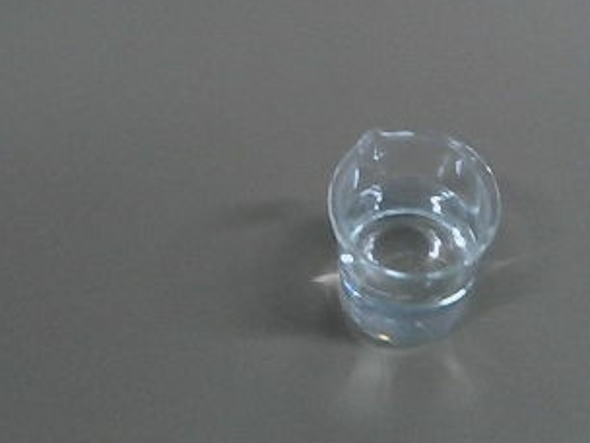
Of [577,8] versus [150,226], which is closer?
[150,226]

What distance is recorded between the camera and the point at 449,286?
0.937 feet

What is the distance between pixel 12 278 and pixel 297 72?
130 mm

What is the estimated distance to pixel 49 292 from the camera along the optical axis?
1.039 feet

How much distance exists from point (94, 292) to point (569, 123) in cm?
18.6

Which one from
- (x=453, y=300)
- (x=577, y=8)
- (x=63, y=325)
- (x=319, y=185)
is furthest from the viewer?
(x=577, y=8)

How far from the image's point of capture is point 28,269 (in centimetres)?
32.2

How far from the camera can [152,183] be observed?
33.5cm

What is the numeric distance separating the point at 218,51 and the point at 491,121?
113 mm

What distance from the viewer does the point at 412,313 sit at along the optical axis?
0.29 metres

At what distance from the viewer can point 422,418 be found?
0.29m

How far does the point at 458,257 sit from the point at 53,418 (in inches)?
5.63

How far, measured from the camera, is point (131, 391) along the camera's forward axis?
299 mm

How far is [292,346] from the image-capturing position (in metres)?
0.30

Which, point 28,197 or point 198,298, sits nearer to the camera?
point 198,298

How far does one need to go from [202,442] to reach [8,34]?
18.8 cm

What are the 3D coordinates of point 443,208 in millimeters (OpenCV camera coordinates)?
(54, -5, 324)

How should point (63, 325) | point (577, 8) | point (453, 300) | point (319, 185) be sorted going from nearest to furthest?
point (453, 300) < point (63, 325) < point (319, 185) < point (577, 8)

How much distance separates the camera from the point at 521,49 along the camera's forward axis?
1.170 ft

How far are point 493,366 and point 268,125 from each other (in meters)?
0.12

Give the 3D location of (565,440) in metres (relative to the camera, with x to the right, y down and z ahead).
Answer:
(0.086, 0.069, 0.284)

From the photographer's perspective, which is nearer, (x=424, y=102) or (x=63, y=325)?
(x=63, y=325)

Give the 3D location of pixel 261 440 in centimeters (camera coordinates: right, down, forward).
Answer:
(-1.0, 6.8, 28.9)
